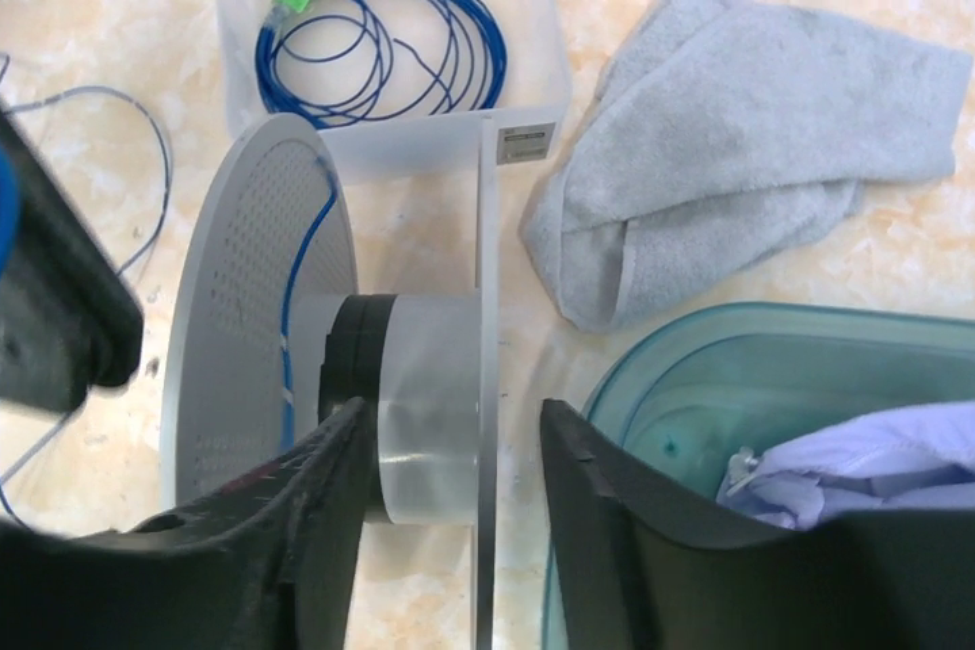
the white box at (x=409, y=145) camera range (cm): 30.4
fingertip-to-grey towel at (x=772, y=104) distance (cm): 26.1
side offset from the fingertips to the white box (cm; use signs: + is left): 3.0
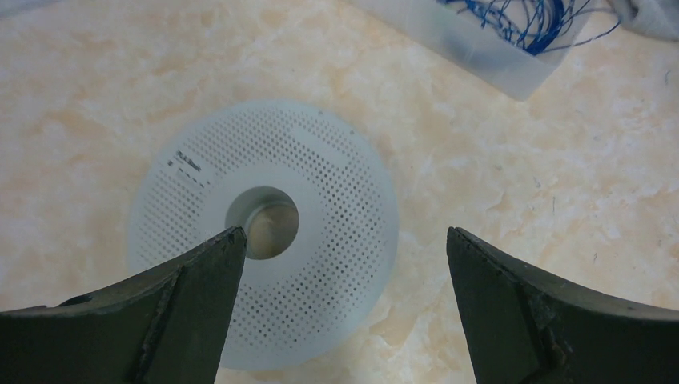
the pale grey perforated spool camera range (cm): 26.4
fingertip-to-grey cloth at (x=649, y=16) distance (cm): 41.9
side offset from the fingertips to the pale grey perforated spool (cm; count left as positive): 5.7
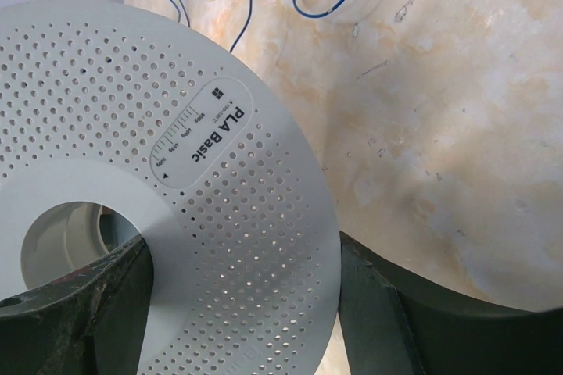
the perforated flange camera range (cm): 12.0
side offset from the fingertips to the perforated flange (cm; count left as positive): 6.4
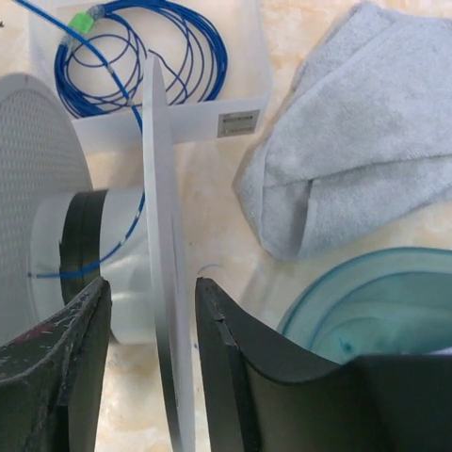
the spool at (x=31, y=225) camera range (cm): 17.9
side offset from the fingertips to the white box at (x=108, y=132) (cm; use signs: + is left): 3.9
